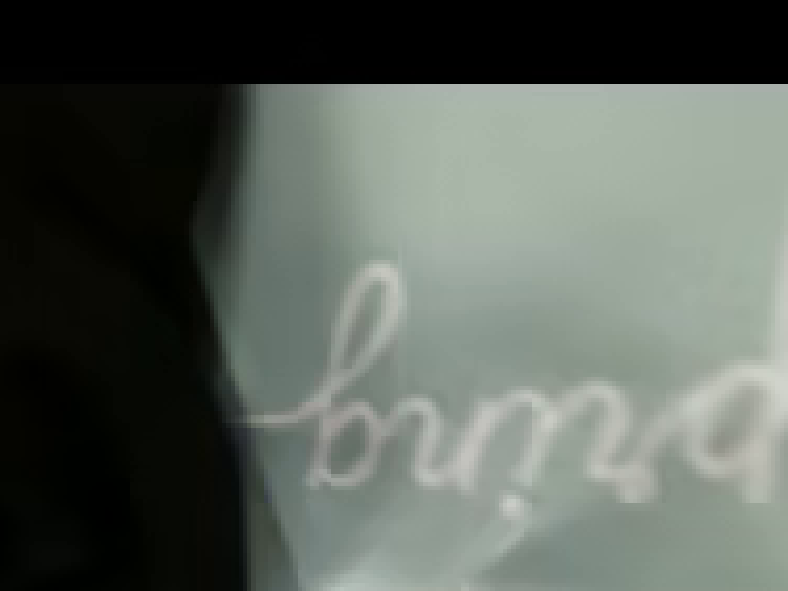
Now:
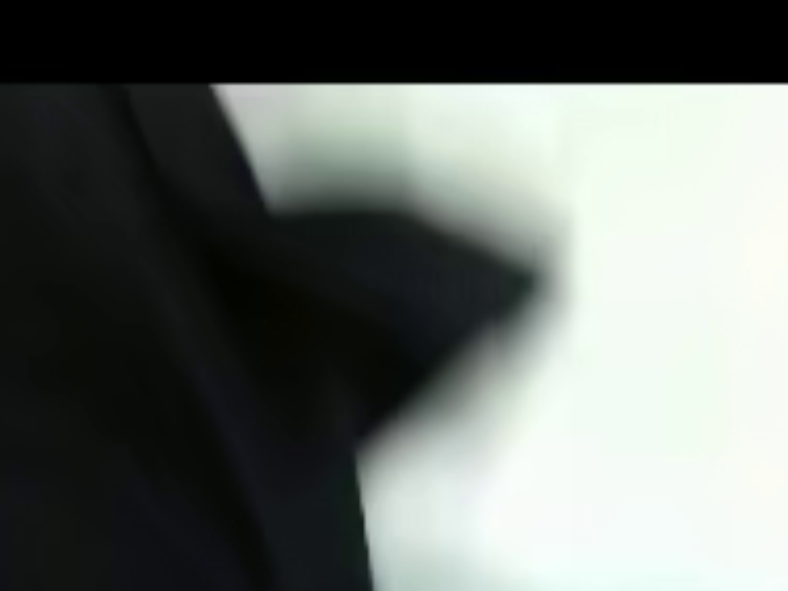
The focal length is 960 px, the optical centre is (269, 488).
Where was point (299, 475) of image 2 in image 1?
out of view
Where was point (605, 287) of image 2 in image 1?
out of view
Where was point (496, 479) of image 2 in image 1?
out of view
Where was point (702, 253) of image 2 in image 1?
out of view
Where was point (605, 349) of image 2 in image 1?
out of view
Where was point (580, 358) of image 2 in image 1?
out of view
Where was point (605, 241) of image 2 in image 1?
out of view
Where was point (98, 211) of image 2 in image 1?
out of view
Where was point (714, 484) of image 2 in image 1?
out of view
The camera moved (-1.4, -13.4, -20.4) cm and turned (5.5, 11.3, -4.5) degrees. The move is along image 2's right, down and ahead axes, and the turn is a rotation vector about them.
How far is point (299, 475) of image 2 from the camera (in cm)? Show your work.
Match in image 1: out of view, so can't triangulate
Estimated depth ≈ 29.7 cm
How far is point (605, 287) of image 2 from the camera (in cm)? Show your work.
Match in image 1: out of view, so can't triangulate
Estimated depth ≈ 25.7 cm
